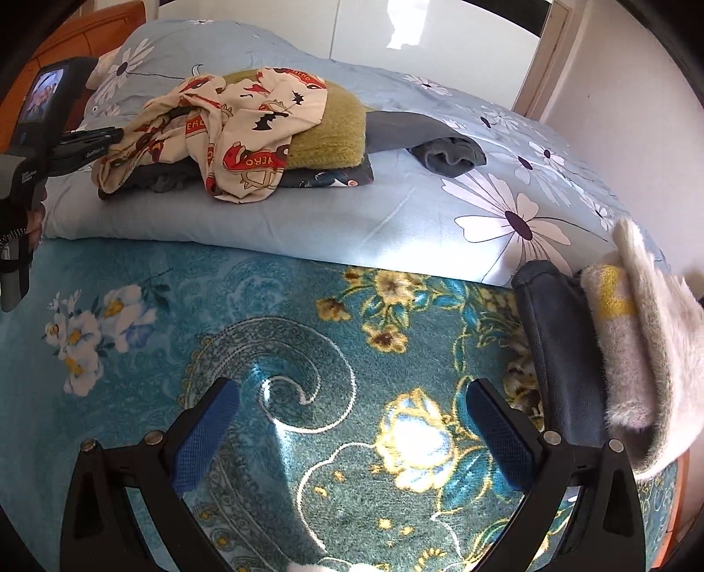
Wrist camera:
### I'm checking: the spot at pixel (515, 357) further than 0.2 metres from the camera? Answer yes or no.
Yes

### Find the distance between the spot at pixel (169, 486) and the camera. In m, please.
About 0.045 metres

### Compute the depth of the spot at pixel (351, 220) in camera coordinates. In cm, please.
About 26.4 centimetres

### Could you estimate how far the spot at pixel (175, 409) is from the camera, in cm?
About 18.5 centimetres

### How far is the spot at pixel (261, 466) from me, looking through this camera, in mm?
About 174 millimetres

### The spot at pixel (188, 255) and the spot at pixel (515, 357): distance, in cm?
About 38.2 centimetres

